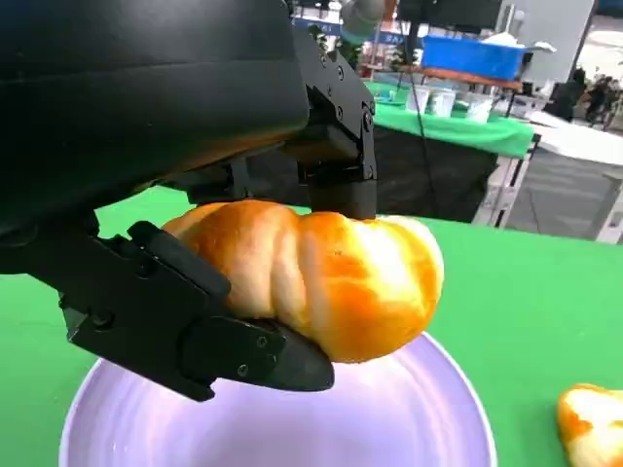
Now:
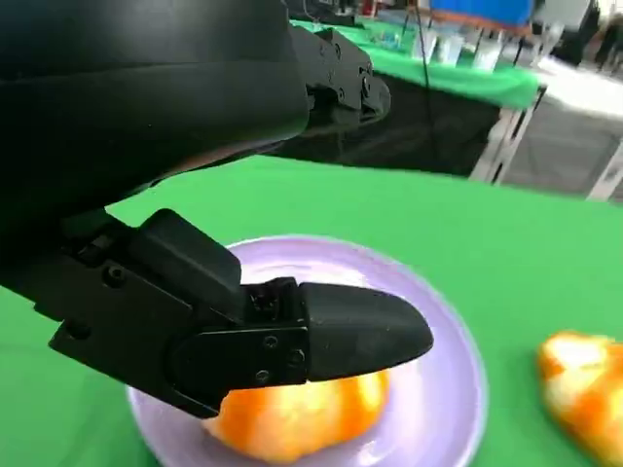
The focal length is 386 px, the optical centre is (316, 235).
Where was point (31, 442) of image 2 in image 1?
out of view
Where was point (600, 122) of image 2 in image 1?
[597, 170]
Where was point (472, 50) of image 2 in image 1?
[465, 105]
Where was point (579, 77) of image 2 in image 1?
[573, 129]
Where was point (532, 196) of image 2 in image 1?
[535, 239]
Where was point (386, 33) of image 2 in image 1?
[382, 90]
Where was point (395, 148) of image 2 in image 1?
[393, 198]
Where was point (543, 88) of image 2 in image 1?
[538, 136]
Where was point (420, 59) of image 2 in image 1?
[414, 112]
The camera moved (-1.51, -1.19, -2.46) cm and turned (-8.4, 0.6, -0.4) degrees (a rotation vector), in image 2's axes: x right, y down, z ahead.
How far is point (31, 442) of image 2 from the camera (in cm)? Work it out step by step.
Same point in image 1: out of view, so can't triangulate
Estimated depth ~ 18.0 cm
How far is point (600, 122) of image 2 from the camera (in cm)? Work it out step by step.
Same point in image 1: (597, 170)
Lens distortion: small
Corrected for the turn = (597, 170) rotated by (8.4, -0.6, 0.4) degrees = (601, 113)
Parallax in y = 113 - 122 = -9 px, too small to triangulate
Estimated depth ~ 98.2 cm
